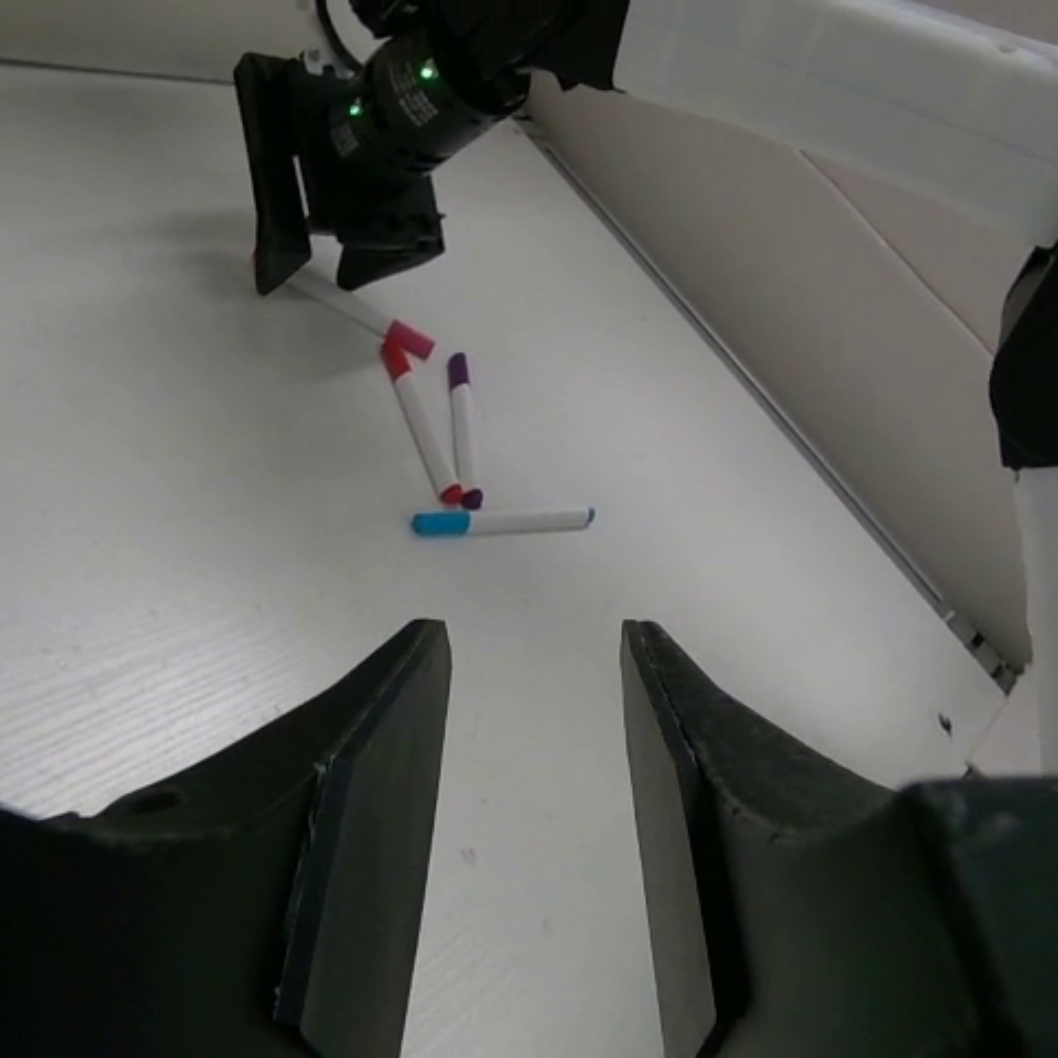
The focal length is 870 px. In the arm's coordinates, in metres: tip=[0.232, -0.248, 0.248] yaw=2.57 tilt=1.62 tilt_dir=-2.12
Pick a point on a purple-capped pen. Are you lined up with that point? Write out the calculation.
Purple-capped pen: at (459, 373)
Going straight down, the gripper lands at: (230, 982)
Error right in the image ~ 0.052 m
Error up in the image ~ 0.366 m
Image right, in the arm's axes = (cos(yaw), sin(yaw)) = (cos(2.57), sin(2.57)) = (-0.841, 0.541)
Image up, in the arm's axes = (-sin(yaw), cos(yaw)) = (-0.541, -0.841)
Move = error right * image right + error up * image up = 0.052 * (-0.841, 0.541) + 0.366 * (-0.541, -0.841) = (-0.242, -0.280) m
New position = tip + move = (0.232, -0.248) + (-0.242, -0.280) = (-0.010, -0.528) m
Distance to move = sqrt((-0.242)**2 + (-0.280)**2) = 0.370 m
Lined up (within 0.02 m)? 0.370 >= 0.02, so no
